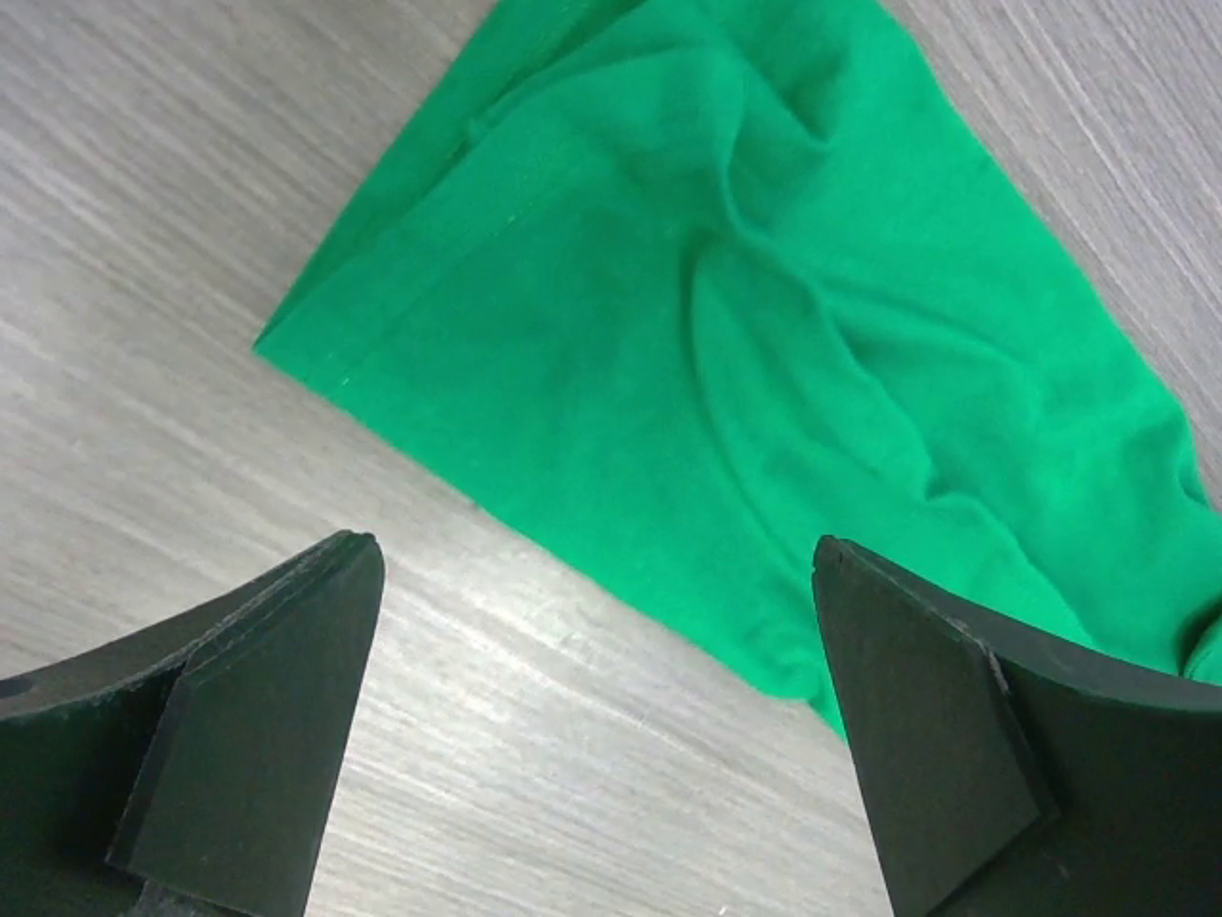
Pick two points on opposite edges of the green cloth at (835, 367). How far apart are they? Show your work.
Physical size ~ 18.8 cm
Edge pixels: (661, 621), (984, 153)
Apparent size = sqrt((984 - 661)**2 + (621 - 153)**2) = 569 px
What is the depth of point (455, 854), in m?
0.254
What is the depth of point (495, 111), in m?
0.192
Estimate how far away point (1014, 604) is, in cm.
29.3
